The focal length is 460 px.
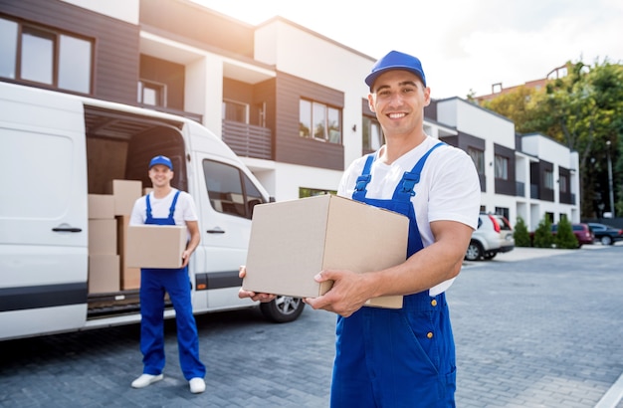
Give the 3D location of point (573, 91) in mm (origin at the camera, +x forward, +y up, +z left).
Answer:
(47656, 11796, -27385)

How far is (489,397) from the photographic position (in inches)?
152

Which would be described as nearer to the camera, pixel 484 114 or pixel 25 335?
pixel 25 335

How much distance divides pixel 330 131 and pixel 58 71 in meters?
10.3

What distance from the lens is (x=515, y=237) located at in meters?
28.1

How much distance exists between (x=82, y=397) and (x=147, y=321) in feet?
2.53

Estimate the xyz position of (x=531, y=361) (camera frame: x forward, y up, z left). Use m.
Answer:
(4.94, -1.71, -2.38)

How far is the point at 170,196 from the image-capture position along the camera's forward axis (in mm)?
4371

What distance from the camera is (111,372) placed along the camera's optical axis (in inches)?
176

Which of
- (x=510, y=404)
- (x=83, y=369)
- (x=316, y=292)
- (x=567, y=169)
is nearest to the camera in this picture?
(x=316, y=292)

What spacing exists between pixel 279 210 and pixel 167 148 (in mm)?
5009

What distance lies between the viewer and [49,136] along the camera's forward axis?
4.53 m

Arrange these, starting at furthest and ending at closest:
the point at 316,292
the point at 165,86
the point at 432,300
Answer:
the point at 165,86
the point at 432,300
the point at 316,292

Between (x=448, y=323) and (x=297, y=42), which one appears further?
(x=297, y=42)

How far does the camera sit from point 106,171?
716 centimetres

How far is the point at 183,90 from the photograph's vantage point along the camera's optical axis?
49.9ft

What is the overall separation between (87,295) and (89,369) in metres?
0.74

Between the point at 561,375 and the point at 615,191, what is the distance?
5623 cm

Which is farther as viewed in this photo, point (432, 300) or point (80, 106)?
point (80, 106)

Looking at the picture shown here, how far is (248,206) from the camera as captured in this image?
6.19 meters

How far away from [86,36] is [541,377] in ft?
41.2

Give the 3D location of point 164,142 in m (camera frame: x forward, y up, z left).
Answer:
(6.23, 0.84, 2.01)

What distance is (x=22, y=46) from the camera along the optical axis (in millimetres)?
11039
